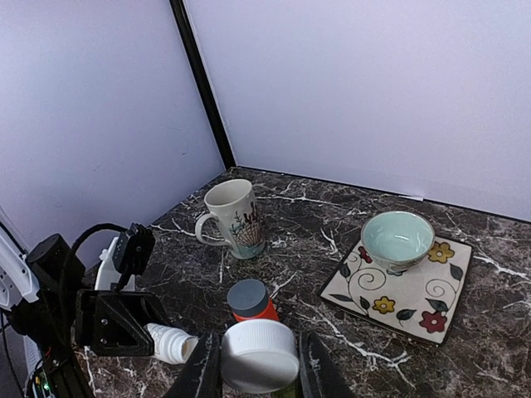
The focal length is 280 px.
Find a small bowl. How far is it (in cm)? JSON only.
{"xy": [397, 238], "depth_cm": 43.4}
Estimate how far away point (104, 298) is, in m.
0.242
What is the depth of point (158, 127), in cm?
80.9
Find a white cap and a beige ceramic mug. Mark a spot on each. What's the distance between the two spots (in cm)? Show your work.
White cap: pixel (259, 347), depth ≈ 8.1 cm
Beige ceramic mug: pixel (235, 225), depth ≈ 50.7 cm
Offset across the image ≈ 4.1 cm
Depth offset = 50.7 - 8.1 = 42.6 cm
Straight-line distance = √(offset across the image² + depth offset²) = √(4.1² + 42.6²) = 42.8 cm
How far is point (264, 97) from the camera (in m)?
0.757
